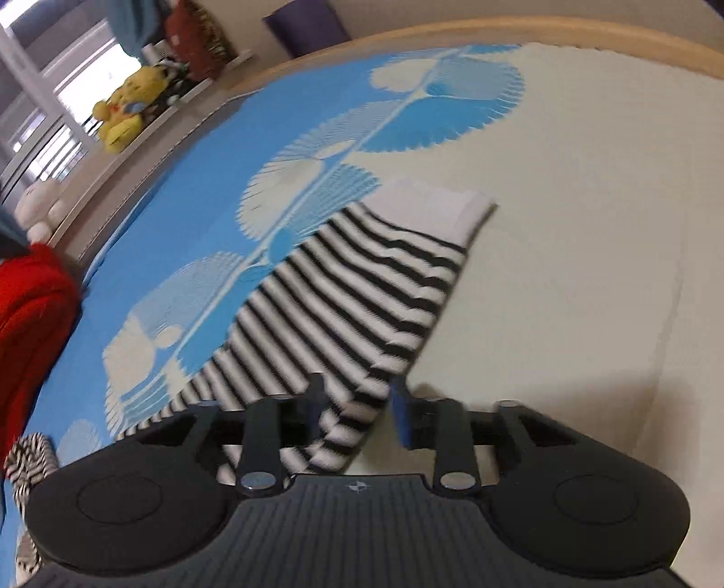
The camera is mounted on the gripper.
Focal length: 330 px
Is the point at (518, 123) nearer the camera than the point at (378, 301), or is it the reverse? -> point at (378, 301)
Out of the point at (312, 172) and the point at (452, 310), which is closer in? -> point at (452, 310)
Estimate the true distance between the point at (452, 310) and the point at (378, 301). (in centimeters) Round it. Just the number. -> 5
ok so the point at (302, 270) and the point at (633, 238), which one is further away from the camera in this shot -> point at (302, 270)
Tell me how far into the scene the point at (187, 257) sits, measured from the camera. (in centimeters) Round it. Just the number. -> 41
